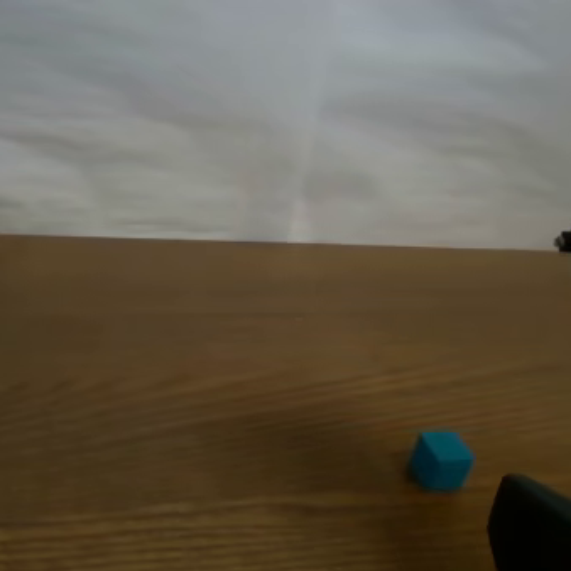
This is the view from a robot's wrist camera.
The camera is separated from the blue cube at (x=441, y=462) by 13 inches.
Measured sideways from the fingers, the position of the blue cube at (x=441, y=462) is 5 inches right.
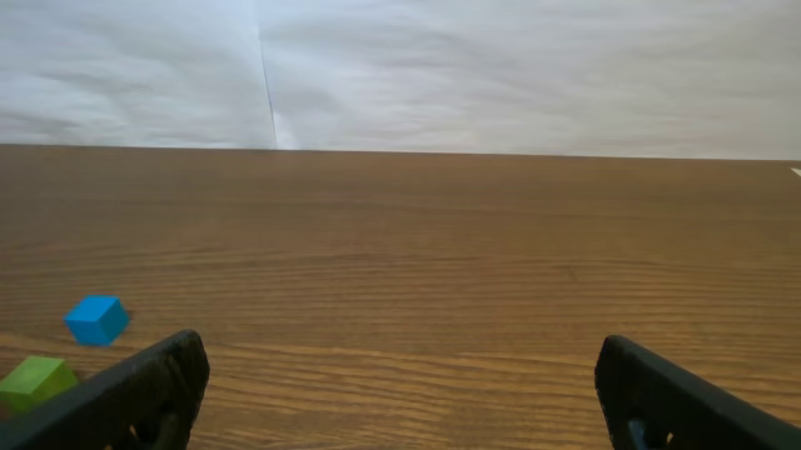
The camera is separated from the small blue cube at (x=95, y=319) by 12 inches.
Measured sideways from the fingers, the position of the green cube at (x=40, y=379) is 9 inches left.
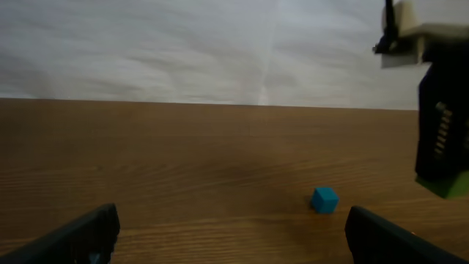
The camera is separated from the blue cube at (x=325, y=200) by 13 inches.
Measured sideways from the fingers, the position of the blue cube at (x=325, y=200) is 5 inches right.
